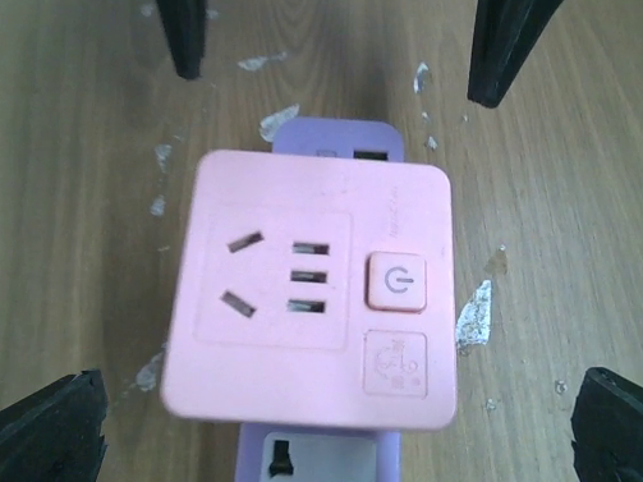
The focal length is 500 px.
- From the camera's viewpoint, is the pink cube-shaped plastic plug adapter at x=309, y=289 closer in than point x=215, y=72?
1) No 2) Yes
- 2) Yes
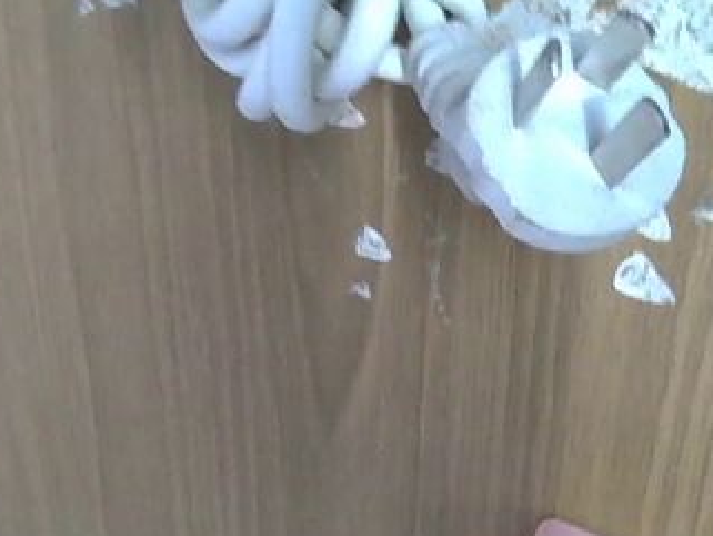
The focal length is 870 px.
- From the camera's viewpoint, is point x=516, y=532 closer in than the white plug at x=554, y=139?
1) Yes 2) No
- 2) No
